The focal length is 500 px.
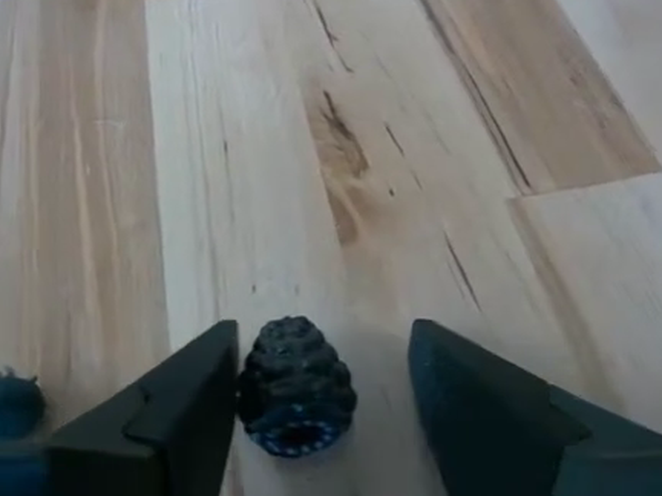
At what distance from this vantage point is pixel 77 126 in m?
0.14

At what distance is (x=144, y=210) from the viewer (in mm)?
128

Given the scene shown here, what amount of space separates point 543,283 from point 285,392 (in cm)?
6.9

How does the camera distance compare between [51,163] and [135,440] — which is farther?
[51,163]

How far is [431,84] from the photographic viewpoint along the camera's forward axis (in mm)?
150

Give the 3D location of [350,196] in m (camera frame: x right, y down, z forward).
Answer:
(0.005, -0.013, 0.132)

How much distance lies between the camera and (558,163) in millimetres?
138

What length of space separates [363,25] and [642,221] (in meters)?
0.10

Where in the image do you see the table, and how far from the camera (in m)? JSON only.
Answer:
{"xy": [256, 133], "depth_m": 0.141}

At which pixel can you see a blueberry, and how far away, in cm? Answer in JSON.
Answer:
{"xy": [2, 406], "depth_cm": 9.4}

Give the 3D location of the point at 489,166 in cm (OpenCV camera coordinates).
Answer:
(4.2, -2.2, 13.7)

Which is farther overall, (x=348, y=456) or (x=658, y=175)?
(x=658, y=175)

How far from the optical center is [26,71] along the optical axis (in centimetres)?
15.1

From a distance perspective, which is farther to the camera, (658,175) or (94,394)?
(658,175)

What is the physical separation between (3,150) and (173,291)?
0.234 feet

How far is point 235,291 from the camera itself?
0.12m

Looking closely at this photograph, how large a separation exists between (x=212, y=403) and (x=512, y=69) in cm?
13.1

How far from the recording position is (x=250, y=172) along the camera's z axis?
0.442ft

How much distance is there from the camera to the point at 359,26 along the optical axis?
161 millimetres
